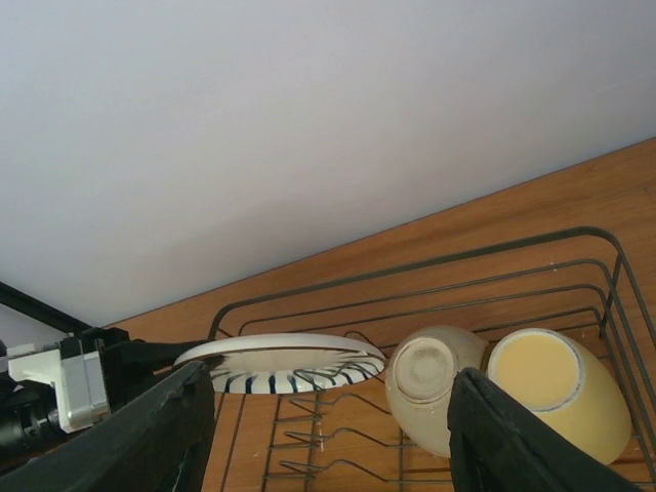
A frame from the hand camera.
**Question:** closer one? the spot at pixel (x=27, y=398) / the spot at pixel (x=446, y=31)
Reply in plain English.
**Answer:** Going with the spot at pixel (x=27, y=398).

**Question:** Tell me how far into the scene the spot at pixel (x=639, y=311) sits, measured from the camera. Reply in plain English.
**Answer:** Approximately 13.8 inches.

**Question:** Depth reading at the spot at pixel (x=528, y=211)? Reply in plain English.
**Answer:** Depth: 18.6 inches.

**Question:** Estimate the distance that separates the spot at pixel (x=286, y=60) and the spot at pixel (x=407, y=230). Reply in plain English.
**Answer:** It comes to 10.8 inches.

